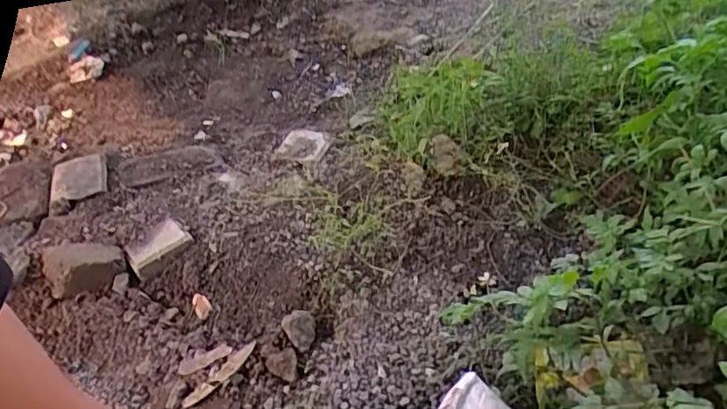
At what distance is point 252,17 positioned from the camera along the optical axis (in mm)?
1622

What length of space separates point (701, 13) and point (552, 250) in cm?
65.6

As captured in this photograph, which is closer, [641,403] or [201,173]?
[641,403]

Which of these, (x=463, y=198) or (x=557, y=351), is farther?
(x=463, y=198)

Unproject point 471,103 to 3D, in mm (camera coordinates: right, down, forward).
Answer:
(176, -165, 938)

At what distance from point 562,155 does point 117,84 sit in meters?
1.060

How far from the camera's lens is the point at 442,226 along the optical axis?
90.6 cm

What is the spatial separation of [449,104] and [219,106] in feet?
2.105

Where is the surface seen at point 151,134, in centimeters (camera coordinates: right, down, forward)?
(-47.5, -15.6, 129.1)

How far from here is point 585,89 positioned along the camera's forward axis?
1.035m

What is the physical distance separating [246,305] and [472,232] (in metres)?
0.362

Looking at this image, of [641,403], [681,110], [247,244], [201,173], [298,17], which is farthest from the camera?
[298,17]

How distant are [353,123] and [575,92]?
1.557 feet

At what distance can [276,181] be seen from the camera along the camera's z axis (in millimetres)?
1045

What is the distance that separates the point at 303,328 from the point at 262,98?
0.723 meters

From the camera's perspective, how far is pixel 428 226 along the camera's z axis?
91.1 cm

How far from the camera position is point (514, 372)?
2.287 feet

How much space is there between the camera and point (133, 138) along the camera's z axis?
1.284 metres

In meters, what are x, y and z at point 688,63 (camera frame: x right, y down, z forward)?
(0.442, -0.192, 0.785)

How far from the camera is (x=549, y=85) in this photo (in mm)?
1029

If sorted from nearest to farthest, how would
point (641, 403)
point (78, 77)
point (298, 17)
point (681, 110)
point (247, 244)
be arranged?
point (641, 403), point (681, 110), point (247, 244), point (78, 77), point (298, 17)

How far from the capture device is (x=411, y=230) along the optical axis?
2.996 feet
